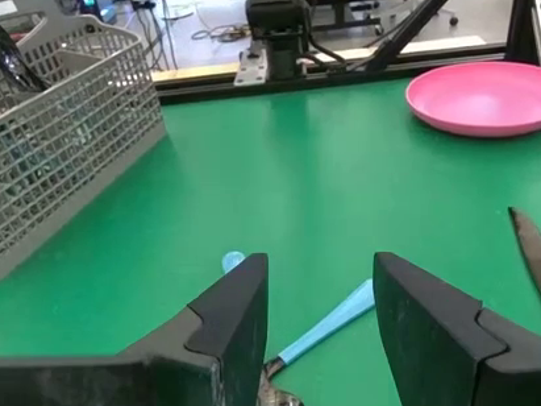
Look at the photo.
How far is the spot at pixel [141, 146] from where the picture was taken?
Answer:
Somewhere near 56.3 centimetres.
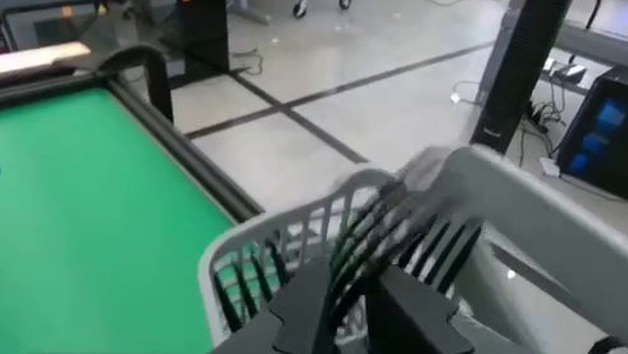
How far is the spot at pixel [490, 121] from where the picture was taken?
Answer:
Somewhere near 149.3 centimetres.
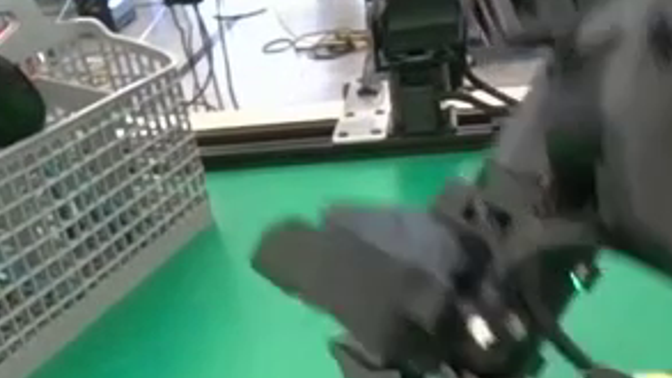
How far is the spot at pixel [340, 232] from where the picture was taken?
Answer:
Somewhere near 22.6 centimetres.
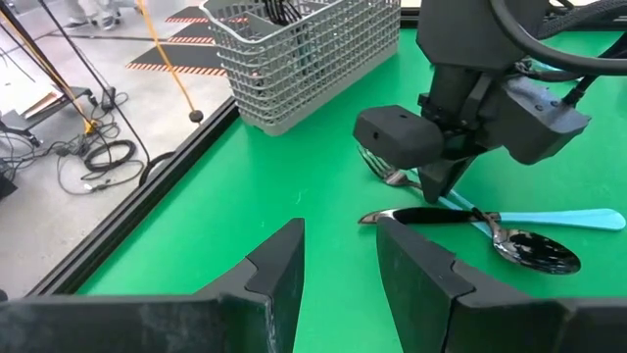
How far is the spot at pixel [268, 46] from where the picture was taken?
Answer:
Somewhere near 36.2 centimetres.
